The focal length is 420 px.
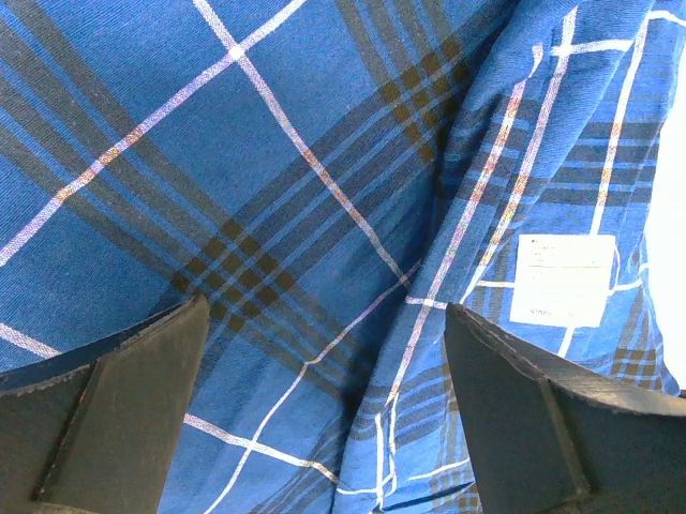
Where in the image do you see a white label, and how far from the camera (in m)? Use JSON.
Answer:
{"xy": [565, 281], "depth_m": 0.208}

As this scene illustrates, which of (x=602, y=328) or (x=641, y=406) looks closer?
(x=641, y=406)

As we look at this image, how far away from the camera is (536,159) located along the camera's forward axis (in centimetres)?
16.2

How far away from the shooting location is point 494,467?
100 millimetres

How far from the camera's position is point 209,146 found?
128 millimetres

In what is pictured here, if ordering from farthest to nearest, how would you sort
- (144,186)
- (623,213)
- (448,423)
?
1. (448,423)
2. (623,213)
3. (144,186)

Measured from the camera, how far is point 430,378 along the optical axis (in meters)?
0.22

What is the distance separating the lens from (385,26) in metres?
0.13

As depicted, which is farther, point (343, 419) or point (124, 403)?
point (343, 419)

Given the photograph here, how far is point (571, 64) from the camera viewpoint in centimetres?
15.1

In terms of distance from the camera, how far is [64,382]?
74 mm

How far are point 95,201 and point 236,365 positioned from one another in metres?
0.08

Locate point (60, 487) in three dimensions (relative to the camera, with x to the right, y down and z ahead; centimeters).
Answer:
(-5.0, 4.1, 7.4)

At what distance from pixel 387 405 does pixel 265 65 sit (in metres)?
0.16

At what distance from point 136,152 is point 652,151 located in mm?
218

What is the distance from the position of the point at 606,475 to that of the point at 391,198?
0.12 m

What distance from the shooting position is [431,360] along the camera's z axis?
0.697 ft

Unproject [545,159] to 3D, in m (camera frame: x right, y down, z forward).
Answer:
(0.079, -0.039, 0.163)
